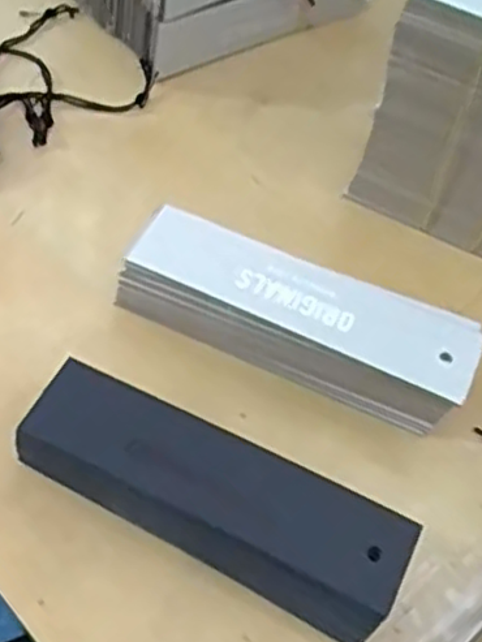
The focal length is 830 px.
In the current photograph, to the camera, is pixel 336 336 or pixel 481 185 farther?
pixel 481 185

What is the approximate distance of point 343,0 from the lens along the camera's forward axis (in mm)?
433

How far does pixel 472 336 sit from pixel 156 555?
0.438 ft

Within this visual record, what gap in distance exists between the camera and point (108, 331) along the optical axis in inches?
12.66

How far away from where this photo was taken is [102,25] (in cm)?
41.5

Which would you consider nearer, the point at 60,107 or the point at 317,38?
the point at 60,107

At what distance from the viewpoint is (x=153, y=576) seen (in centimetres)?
26.8

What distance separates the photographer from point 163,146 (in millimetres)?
377

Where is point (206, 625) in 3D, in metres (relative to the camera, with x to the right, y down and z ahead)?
(-0.011, 0.097, 0.259)

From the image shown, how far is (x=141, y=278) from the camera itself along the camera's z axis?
30.4 cm

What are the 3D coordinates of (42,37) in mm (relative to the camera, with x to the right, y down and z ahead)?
(-98, -140, 408)

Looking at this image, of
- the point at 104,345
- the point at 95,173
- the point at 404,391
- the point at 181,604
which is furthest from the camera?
the point at 95,173

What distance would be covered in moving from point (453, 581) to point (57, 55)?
297 millimetres

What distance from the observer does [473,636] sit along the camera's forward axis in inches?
10.42

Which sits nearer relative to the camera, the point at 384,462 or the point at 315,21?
the point at 384,462

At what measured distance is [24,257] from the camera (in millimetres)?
335

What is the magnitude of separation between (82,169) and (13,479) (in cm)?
14.8

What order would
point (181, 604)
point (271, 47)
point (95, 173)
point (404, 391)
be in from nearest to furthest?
point (181, 604)
point (404, 391)
point (95, 173)
point (271, 47)

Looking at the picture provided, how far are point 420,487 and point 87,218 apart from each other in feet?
0.568

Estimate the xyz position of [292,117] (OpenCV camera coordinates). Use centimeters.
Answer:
(2.4, -9.7, 40.4)

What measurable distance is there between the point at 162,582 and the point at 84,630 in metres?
0.029

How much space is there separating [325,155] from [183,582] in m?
0.214

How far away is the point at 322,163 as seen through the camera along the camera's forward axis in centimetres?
39.0
